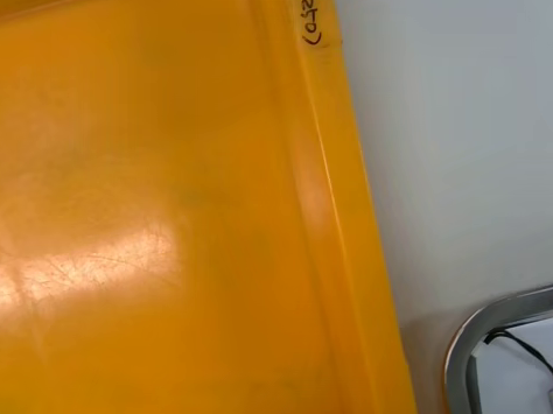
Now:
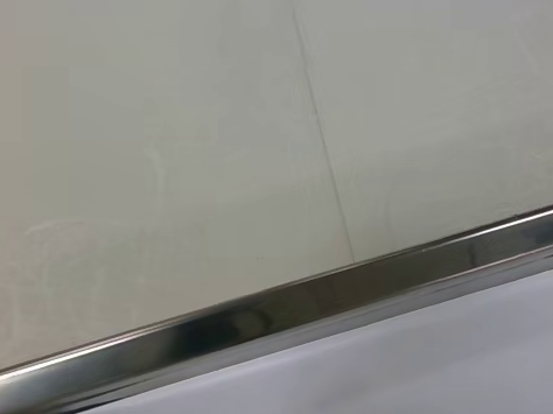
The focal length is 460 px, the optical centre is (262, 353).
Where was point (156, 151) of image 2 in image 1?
out of view
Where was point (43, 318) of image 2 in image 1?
[499, 268]
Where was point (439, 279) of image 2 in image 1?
out of view
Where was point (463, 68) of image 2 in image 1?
out of view
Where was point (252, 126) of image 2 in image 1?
out of view
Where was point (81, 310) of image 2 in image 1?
[521, 264]
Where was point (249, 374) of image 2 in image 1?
out of view
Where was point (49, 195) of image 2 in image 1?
[515, 193]
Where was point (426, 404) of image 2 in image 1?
out of view
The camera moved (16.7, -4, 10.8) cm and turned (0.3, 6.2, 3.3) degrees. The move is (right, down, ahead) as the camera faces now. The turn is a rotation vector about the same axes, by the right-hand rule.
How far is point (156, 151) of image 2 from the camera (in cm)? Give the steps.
Match in image 1: out of view, so can't triangulate
Estimated depth ≈ 14.5 cm
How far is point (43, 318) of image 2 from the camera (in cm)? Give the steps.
Match in image 1: (499, 268)
Lens distortion: small
With the camera's turn undone = (499, 268) rotated by (-0.3, -6.2, -3.3) degrees = (434, 263)
Shift in x = 434 - 43 = 391 px
Pixels from centre = 434 - 262 = 172 px
Depth = (focal length × move right - pixels from centre × move ahead) / shift = (460 × 16.7 - 172 × 10.8) / 391 = (7682 - 1857.6) / 391 = 5824.4 / 391 = 14.9 cm
